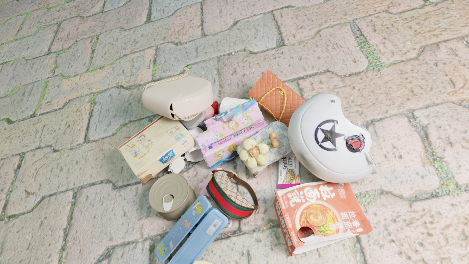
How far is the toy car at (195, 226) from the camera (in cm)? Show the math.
Endpoints: (189, 231), (232, 224)
Actual span ≈ 12.4 cm
Span in pixels = √((232 − 189)² + (231 − 224)²) = 44 px
Focal length ≈ 340 px
Distance = focal length × actual span ÷ span in pixels = 340 × 12.4 ÷ 44 = 95.8 cm
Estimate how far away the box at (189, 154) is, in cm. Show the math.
Endpoints: (201, 129), (176, 173)
Actual span ≈ 16.9 cm
Span in pixels = √((201 − 176)² + (173 − 129)²) = 51 px
Distance = focal length × actual span ÷ span in pixels = 340 × 16.9 ÷ 51 = 112.7 cm
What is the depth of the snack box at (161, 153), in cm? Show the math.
Endpoints: (128, 165), (184, 125)
Actual span ≈ 21.8 cm
Span in pixels = √((184 − 128)² + (165 − 125)²) = 69 px
Distance = focal length × actual span ÷ span in pixels = 340 × 21.8 ÷ 69 = 107.4 cm
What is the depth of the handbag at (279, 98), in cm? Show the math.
Endpoints: (256, 82), (293, 112)
Actual span ≈ 15.8 cm
Span in pixels = √((293 − 256)² + (112 − 82)²) = 48 px
Distance = focal length × actual span ÷ span in pixels = 340 × 15.8 ÷ 48 = 111.9 cm
